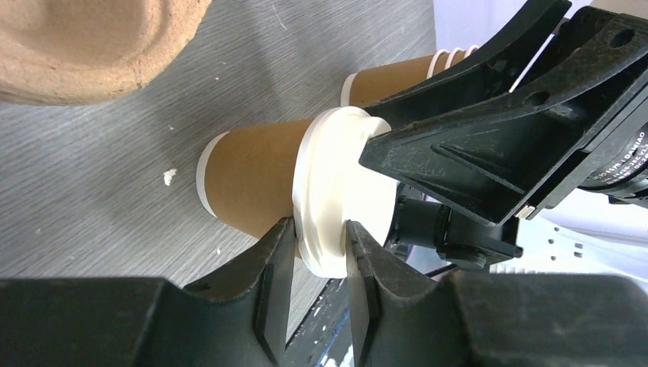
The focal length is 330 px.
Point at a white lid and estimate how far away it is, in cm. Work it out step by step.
Pixel: (343, 193)
Endpoints: (337, 277), (351, 107)
Size in the image = √((351 - 337)² + (277 - 107)²) = 171 px
Real size ≈ 8.3 cm
Depth = focal length · real size / size in the image = 330 · 8.3 / 171 = 16.0 cm
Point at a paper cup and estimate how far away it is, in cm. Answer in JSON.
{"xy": [377, 83], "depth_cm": 30.0}
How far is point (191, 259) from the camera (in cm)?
20.4
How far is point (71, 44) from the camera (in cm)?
9.0
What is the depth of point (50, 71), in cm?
7.6
